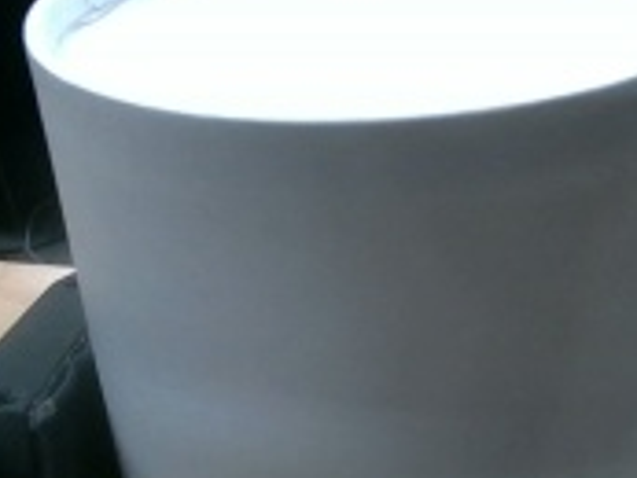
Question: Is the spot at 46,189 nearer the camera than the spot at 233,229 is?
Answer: nope

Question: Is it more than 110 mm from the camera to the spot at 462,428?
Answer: nope

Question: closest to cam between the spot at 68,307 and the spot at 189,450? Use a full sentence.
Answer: Looking at the spot at 68,307 and the spot at 189,450, the camera sits closer to the spot at 189,450.

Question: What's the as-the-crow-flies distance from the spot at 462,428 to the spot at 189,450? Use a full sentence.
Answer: distance from the spot at 462,428 to the spot at 189,450 is roughly 22 mm

